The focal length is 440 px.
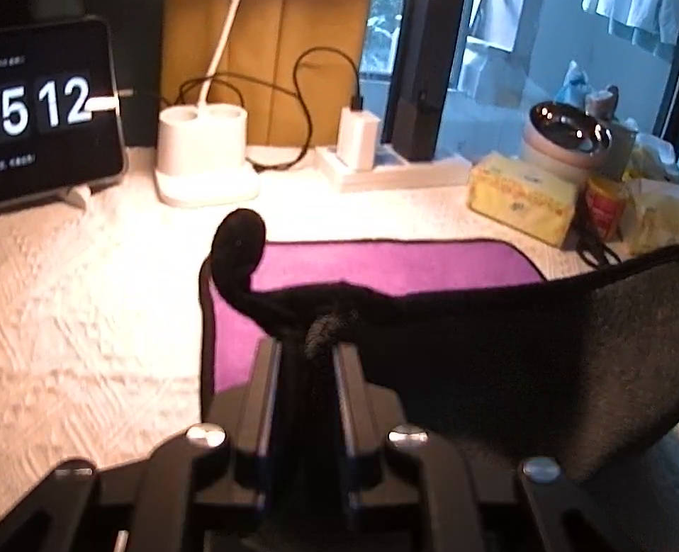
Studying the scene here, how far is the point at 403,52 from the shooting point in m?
0.61

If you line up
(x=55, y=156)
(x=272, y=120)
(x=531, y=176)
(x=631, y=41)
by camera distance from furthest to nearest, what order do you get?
(x=631, y=41) → (x=272, y=120) → (x=531, y=176) → (x=55, y=156)

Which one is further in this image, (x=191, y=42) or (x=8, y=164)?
(x=191, y=42)

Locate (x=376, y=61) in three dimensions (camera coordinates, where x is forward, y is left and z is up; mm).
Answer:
(2273, -233, 1224)

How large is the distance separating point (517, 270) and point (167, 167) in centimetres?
35.7

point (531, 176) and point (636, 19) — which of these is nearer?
point (531, 176)

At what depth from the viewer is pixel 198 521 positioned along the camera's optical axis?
0.06 meters

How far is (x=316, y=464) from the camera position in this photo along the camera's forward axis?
0.11 m

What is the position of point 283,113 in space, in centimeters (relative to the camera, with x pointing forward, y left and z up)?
(48.2, 6.4, 19.0)

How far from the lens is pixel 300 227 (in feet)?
1.29

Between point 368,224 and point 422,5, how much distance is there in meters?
0.38

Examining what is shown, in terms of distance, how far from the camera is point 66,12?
315 millimetres

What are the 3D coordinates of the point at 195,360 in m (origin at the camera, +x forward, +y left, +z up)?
(0.253, 0.087, -0.053)

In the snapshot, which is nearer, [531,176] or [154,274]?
[154,274]

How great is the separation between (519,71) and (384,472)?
252.5 cm

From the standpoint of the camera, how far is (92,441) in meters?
0.19

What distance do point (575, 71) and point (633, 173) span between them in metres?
0.18

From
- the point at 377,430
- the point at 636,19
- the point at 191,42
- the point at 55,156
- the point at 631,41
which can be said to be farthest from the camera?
the point at 631,41

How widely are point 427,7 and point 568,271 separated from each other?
0.42 meters

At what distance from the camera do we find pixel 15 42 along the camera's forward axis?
289 millimetres

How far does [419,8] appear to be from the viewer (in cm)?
54.5

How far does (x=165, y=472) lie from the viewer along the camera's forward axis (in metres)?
0.07

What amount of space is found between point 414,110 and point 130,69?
325 millimetres
